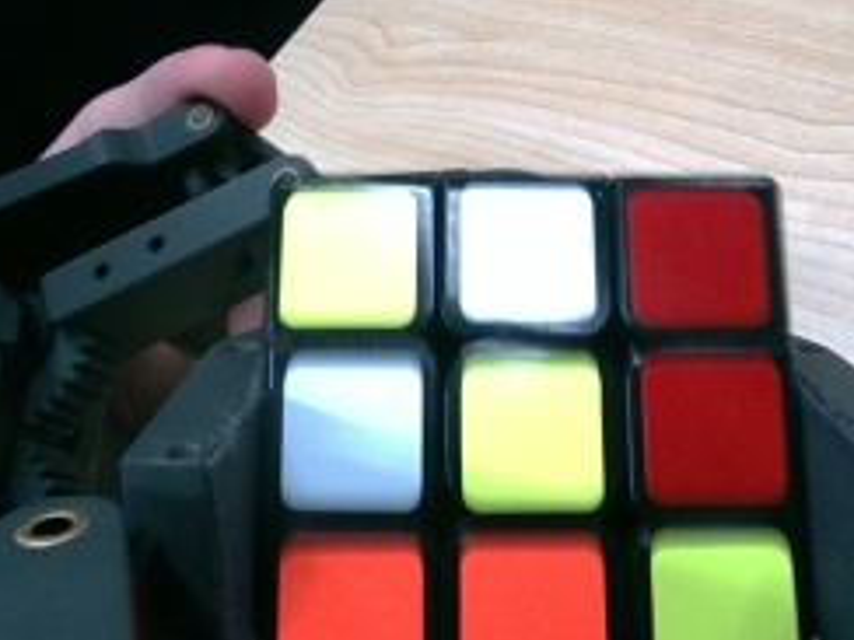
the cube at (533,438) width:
1.5 cm.
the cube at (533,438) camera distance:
8.0 cm.
